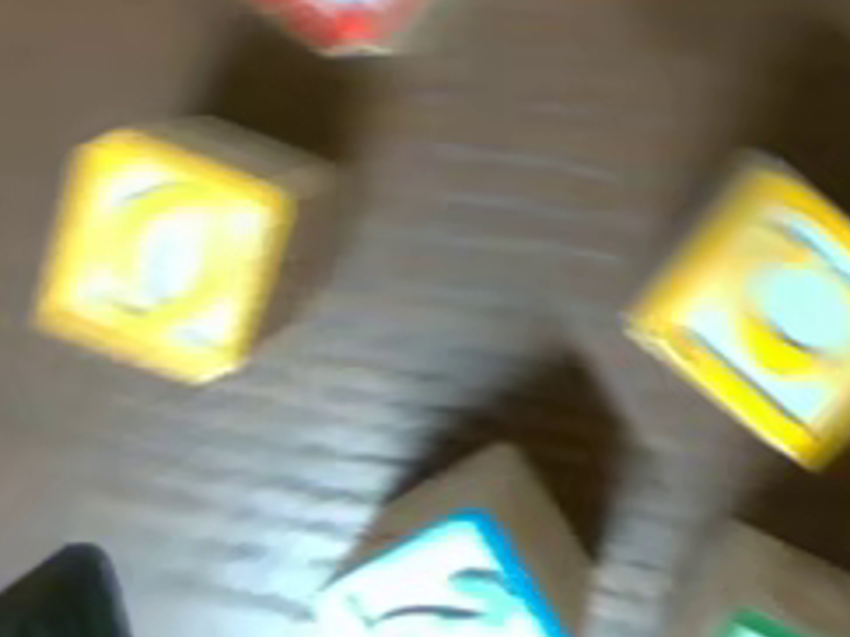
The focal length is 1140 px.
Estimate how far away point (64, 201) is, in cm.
19.7
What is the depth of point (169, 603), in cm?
20.5
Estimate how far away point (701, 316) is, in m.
0.156
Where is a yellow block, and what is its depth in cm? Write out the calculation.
Position in the image: (176, 218)
Edges: (60, 219), (272, 290)
Span in pixels = sqrt((272 - 60)^2 + (290 - 219)^2) = 224 px
Physical span ≈ 3.3 cm
Distance from the camera = focal length * physical span / span in pixels = 1140 * 3.3 / 224 = 16.8 cm
